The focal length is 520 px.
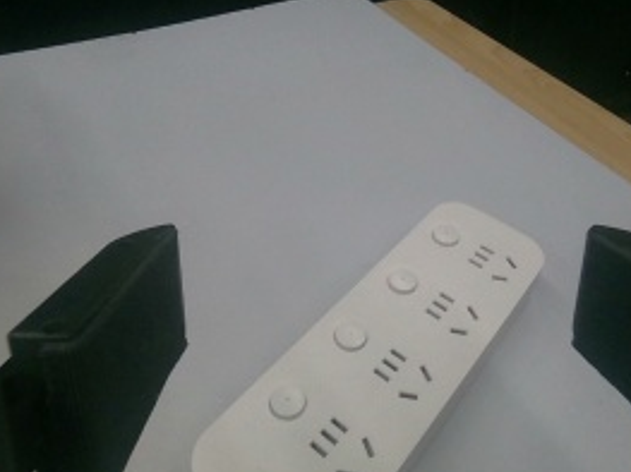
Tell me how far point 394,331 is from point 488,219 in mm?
99

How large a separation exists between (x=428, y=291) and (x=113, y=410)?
208 millimetres

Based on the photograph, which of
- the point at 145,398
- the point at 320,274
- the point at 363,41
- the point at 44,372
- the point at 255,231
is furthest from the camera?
the point at 363,41

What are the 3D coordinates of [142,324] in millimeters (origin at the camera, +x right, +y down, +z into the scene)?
(-26, 13, 80)

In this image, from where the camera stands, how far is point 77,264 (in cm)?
30.4

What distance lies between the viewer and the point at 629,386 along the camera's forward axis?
8.5cm

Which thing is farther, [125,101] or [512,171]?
[125,101]

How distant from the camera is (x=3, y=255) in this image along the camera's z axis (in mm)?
305

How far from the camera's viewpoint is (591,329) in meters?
0.094

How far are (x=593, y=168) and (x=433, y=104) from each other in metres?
0.136

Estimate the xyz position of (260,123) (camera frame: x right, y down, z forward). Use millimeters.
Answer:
(-43, -88, 407)

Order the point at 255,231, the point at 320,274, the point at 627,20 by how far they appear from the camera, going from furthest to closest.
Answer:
the point at 627,20, the point at 255,231, the point at 320,274

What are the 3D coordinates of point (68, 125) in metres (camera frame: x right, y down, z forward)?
(-0.186, -0.084, 0.392)

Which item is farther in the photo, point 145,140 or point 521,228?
point 145,140

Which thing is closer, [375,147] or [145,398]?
[145,398]

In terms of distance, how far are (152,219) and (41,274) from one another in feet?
0.230

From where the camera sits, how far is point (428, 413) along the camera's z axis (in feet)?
0.717

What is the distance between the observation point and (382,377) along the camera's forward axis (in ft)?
0.751

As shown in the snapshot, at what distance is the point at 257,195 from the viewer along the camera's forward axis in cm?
35.1

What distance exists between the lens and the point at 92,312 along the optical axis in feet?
0.221

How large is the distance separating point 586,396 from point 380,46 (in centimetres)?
36.9

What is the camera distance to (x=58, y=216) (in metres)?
0.328
